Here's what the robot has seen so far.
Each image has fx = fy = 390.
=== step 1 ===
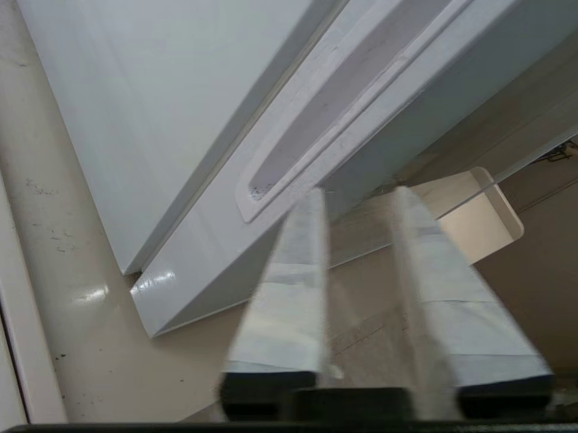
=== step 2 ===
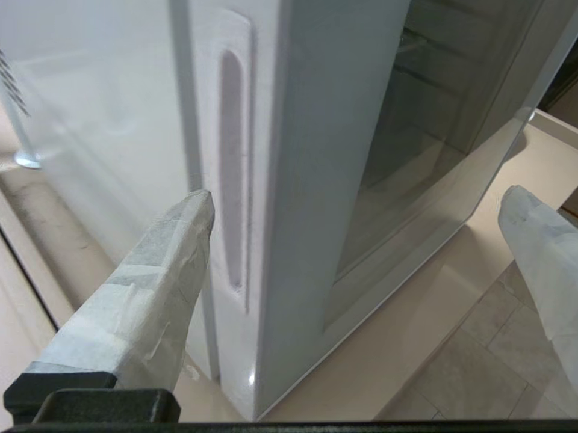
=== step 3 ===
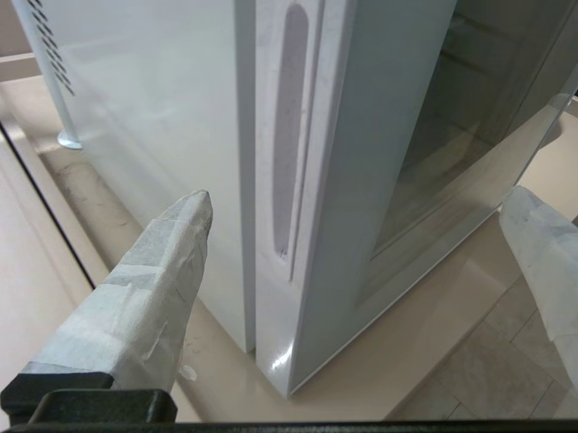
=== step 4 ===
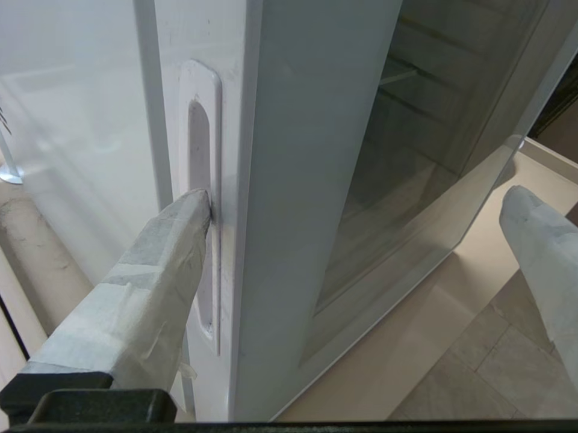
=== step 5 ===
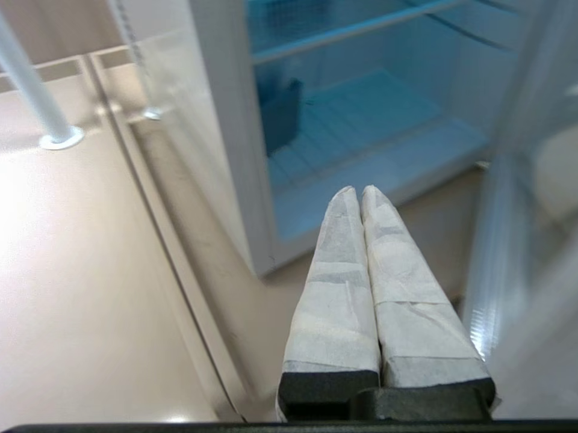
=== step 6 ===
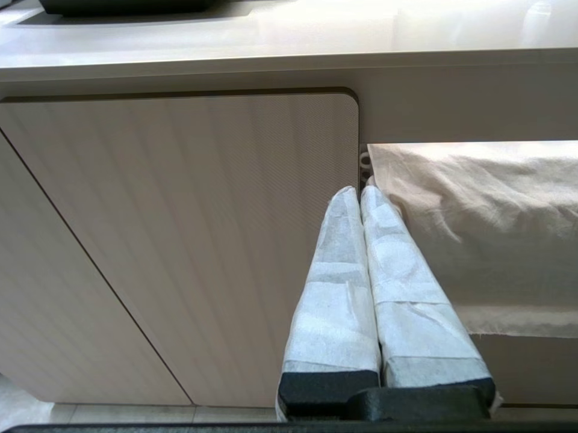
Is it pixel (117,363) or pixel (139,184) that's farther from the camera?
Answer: pixel (117,363)
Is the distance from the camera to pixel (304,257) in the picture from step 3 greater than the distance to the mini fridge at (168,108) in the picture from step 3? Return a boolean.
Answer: false
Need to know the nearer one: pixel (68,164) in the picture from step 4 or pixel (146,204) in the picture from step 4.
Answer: pixel (146,204) in the picture from step 4
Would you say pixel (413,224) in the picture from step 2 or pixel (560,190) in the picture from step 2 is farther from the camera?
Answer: pixel (560,190) in the picture from step 2
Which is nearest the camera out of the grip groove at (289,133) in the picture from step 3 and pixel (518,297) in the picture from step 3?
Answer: the grip groove at (289,133) in the picture from step 3
